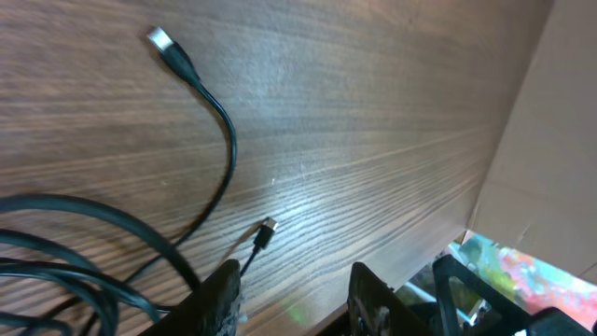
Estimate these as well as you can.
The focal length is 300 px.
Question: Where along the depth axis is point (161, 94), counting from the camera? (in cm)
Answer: ~14.4 centimeters.

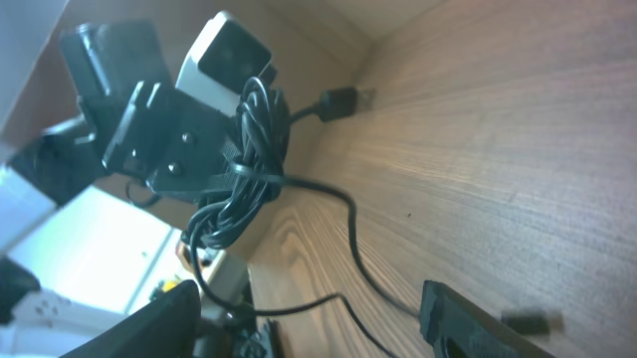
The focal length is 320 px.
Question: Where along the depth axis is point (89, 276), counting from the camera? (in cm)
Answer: ~230.9 centimeters.

